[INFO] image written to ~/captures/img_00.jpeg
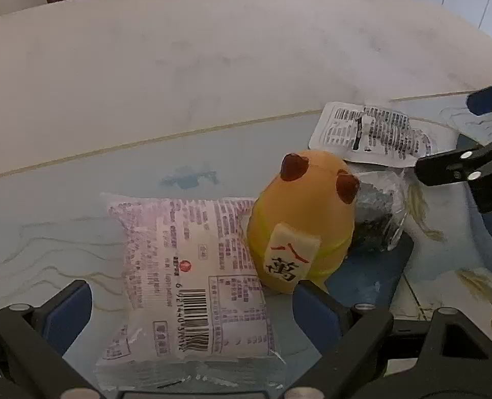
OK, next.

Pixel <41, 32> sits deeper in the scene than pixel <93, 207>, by 5 inches.
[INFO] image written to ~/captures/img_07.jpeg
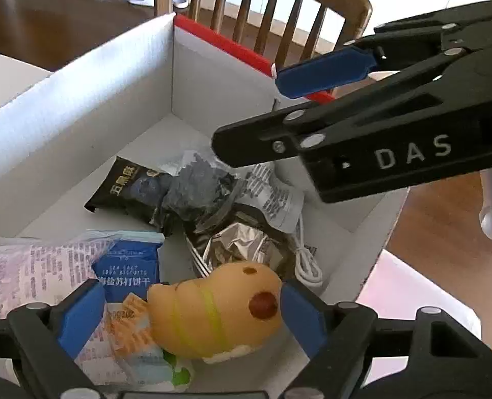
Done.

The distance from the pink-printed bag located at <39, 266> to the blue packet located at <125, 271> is 2 inches.
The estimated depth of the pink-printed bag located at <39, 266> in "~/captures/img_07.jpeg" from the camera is 6 inches.
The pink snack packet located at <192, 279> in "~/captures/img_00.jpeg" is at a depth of 6 inches.
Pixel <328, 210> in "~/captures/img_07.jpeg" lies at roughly 12 inches from the camera.
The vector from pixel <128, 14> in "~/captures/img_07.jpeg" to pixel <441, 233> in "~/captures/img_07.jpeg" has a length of 71 inches.
